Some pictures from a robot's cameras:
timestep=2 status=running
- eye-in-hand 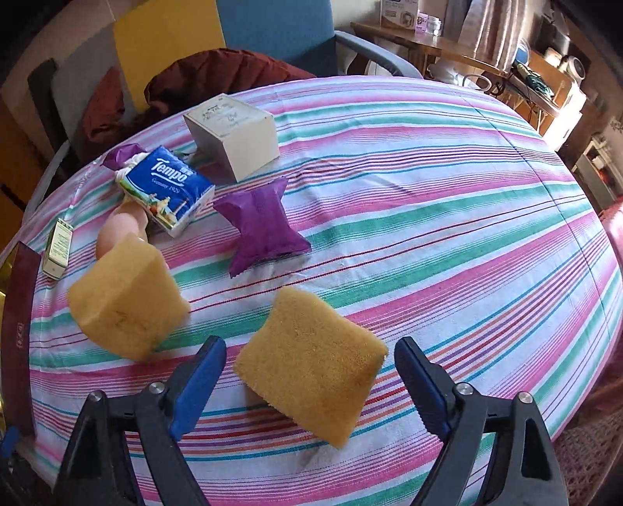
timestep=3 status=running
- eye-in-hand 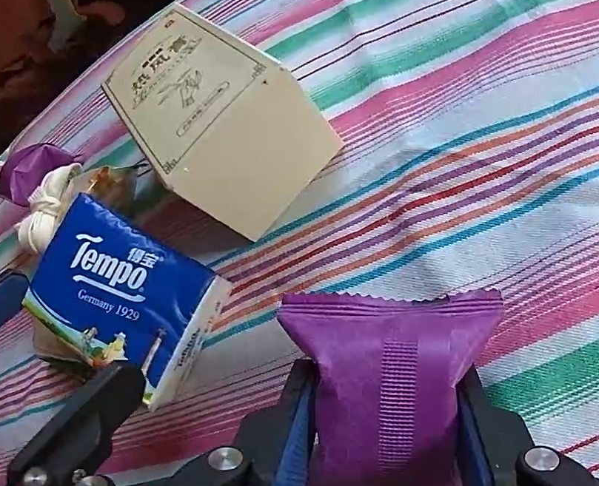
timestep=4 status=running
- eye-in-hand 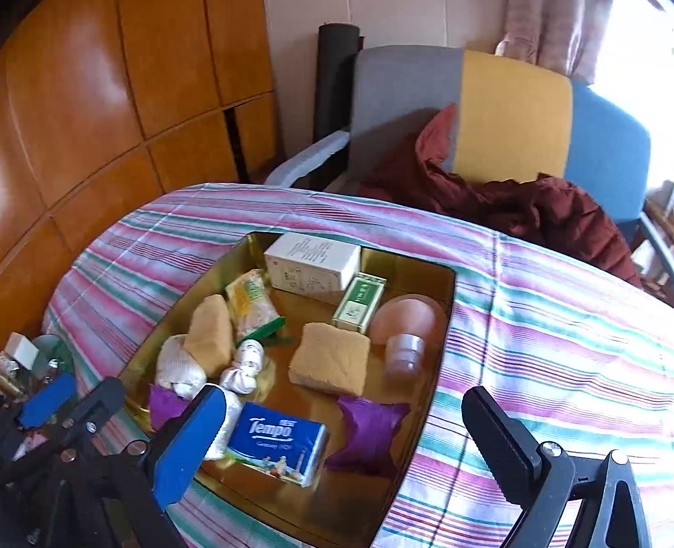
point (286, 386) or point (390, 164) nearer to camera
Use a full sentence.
In the depth comparison of point (286, 386) and point (390, 164), the closer one is point (286, 386).

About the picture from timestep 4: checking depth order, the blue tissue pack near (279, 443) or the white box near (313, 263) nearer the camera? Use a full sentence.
Measured from the camera, the closer of the blue tissue pack near (279, 443) and the white box near (313, 263) is the blue tissue pack.

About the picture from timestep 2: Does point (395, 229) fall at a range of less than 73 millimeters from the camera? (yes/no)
No

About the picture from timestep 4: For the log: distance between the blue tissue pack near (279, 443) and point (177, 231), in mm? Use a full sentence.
The vector from the blue tissue pack near (279, 443) to point (177, 231) has a length of 493 millimeters.

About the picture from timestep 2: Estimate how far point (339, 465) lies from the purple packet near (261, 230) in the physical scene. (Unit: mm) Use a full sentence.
Between the purple packet near (261, 230) and point (339, 465), the distance is 153 millimeters.

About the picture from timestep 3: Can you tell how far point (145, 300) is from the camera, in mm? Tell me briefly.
The depth of point (145, 300) is 155 millimeters.

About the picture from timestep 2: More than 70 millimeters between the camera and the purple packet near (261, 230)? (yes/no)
Yes

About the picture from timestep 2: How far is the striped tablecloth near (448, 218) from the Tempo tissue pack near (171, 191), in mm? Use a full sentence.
The direct distance between the striped tablecloth near (448, 218) and the Tempo tissue pack near (171, 191) works out to 228 millimeters.

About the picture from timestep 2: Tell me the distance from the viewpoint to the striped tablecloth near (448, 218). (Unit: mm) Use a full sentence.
Seen from the camera, the striped tablecloth near (448, 218) lies at a depth of 175 millimeters.

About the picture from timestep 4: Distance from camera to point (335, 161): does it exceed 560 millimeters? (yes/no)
Yes

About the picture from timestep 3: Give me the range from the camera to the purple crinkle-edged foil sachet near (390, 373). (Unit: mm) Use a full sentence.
Relative to the camera, the purple crinkle-edged foil sachet near (390, 373) sits at a depth of 101 millimeters.

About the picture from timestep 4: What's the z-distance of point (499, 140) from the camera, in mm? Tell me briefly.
The image puts point (499, 140) at a depth of 726 millimeters.

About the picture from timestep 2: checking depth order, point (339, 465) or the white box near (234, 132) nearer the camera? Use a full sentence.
When point (339, 465) and the white box near (234, 132) are compared by distance to the camera, the closer is point (339, 465).

